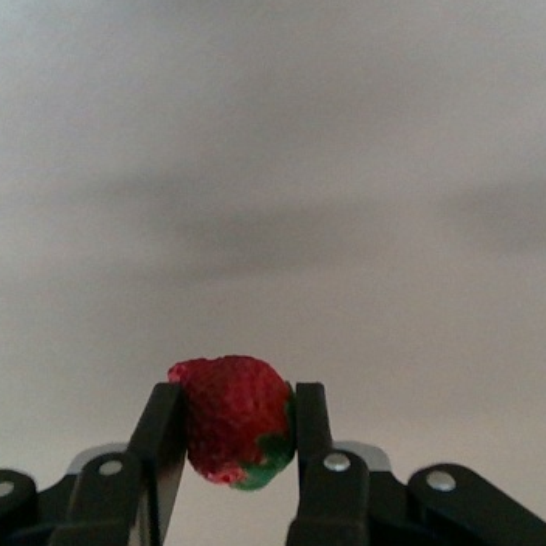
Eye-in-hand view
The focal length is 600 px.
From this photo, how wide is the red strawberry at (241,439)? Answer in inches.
Something like 1.0 inches.
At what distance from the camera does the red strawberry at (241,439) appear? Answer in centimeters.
It's about 14.3 centimeters away.
